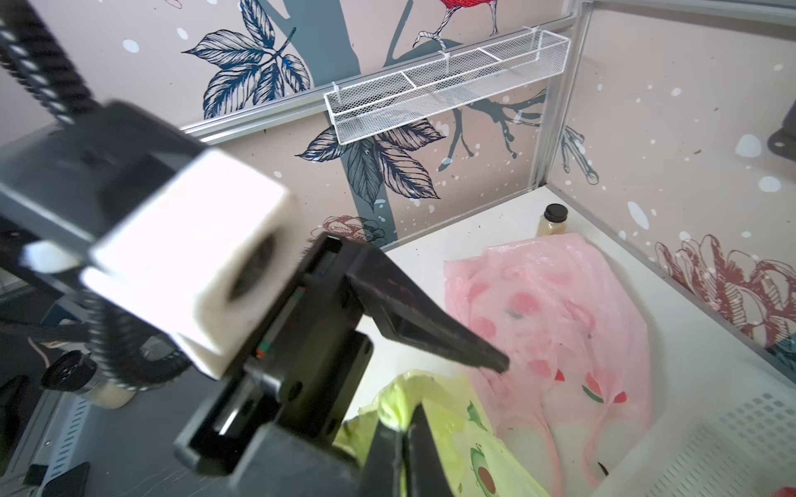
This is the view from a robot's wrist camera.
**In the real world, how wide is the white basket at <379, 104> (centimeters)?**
Roughly 10.1 cm.

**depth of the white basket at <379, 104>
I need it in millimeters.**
Roughly 516 mm.

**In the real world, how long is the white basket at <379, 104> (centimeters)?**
Roughly 45.1 cm.

